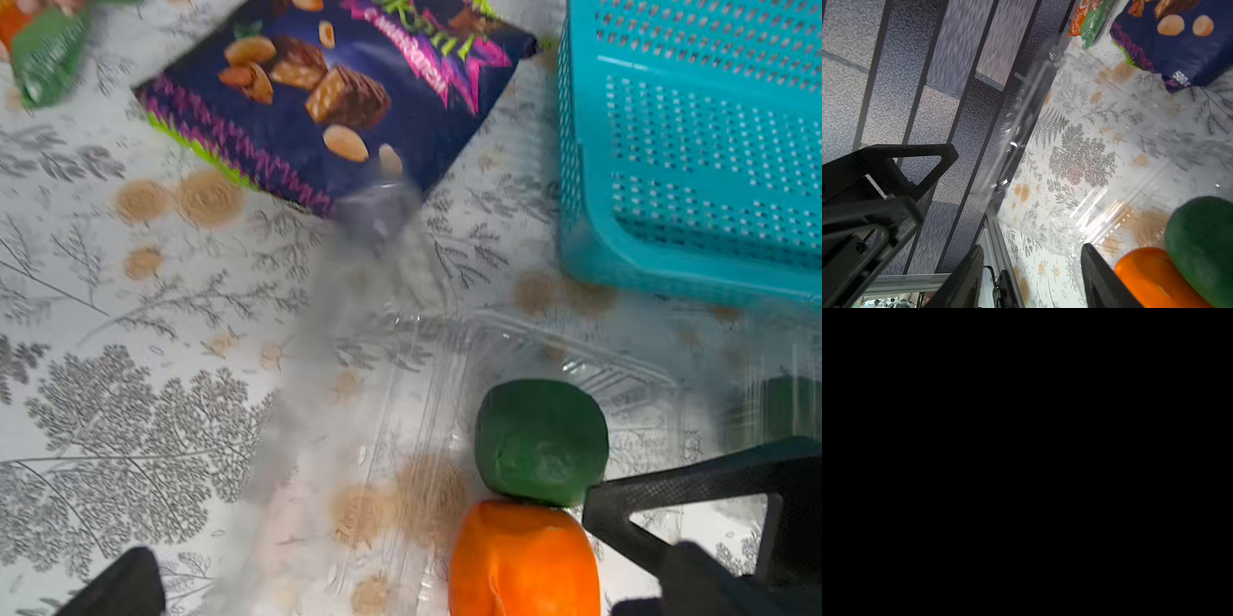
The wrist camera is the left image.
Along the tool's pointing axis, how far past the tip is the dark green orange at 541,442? 128 millimeters
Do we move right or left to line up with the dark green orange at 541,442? right
